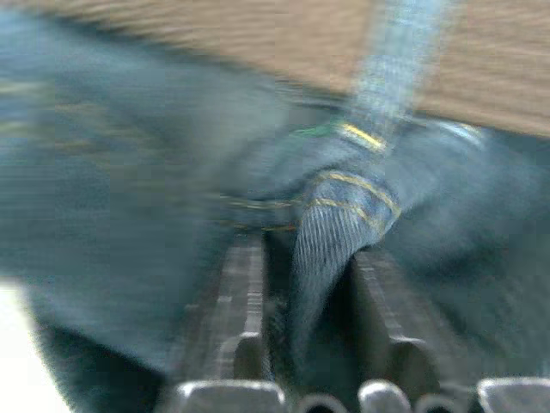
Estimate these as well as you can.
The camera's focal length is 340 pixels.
Query: Which of these two is further from the camera: the surface at [357, 239], the surface at [372, 77]?
Result: The surface at [372, 77]
Query: Under 20cm from the camera, the surface at [244, 79]?
Result: Yes
Query: Has the surface at [522, 305] got more than 6.8cm of space between it and the camera?
Result: Yes
Query: Relative to the camera, is the surface at [265, 136] nearer than the surface at [245, 284]?
Result: No
Query: Are the camera and the surface at [421, 138] separated by more than 7cm?
Result: Yes
Query: How far off is the surface at [357, 239] from the surface at [244, 79]? A rough figure will do.
Result: 6cm
